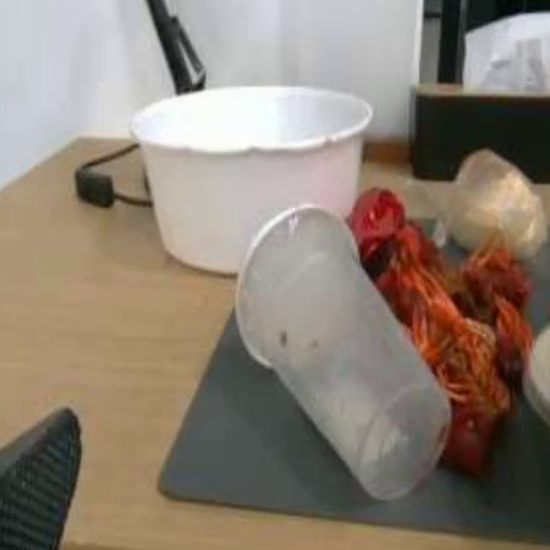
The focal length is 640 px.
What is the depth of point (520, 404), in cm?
39.9
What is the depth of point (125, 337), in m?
0.478
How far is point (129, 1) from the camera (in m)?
0.866
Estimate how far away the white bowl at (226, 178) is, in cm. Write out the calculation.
Physical span ~ 18.2 cm
Endpoints: (153, 199), (361, 141)
Apparent span = sqrt((361 - 153)**2 + (199 - 141)**2) = 216 px
Distance from the camera = focal length * physical span / apparent span = 640 * 18.2 / 216 = 53.9 cm
